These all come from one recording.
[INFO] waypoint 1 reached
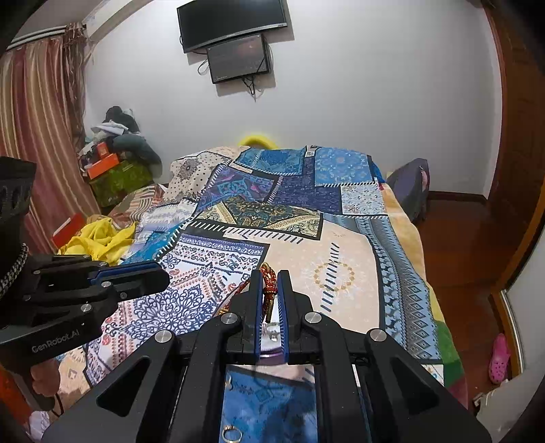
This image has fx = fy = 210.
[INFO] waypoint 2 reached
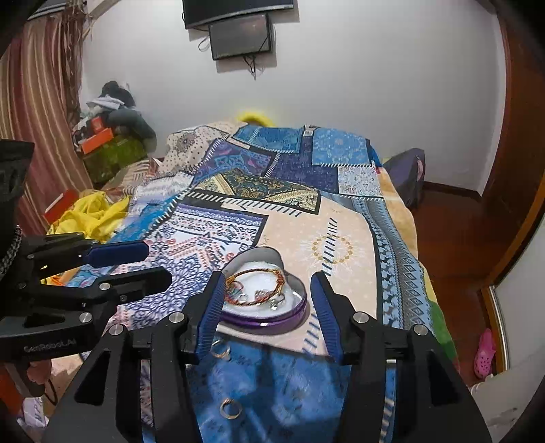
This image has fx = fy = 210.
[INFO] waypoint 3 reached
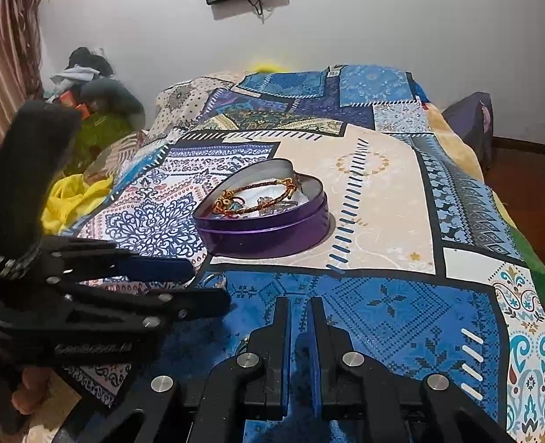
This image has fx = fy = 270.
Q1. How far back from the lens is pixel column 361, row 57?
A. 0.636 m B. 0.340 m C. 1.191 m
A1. C.

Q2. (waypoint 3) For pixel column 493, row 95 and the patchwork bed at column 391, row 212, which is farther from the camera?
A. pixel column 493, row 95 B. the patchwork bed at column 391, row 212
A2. A.

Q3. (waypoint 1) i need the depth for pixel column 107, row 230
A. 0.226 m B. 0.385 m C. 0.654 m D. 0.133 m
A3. C.

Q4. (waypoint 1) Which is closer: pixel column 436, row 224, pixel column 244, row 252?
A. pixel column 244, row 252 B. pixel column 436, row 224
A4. A.

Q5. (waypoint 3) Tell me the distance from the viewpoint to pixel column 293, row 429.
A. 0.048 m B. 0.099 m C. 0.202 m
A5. B.

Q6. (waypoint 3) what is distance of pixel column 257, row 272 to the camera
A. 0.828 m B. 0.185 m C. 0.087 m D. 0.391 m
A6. B.

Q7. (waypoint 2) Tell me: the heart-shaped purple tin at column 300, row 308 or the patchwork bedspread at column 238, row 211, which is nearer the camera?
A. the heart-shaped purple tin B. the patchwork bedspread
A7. A.

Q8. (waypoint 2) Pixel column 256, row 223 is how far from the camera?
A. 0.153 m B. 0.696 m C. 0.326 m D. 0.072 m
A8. C.

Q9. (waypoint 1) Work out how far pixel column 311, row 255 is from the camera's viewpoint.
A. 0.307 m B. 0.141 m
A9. A.

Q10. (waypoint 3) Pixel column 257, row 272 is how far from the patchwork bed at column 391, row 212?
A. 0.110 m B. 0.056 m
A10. A.

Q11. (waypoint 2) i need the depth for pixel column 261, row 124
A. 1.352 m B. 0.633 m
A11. A.

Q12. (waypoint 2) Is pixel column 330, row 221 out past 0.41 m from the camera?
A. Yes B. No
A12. B.

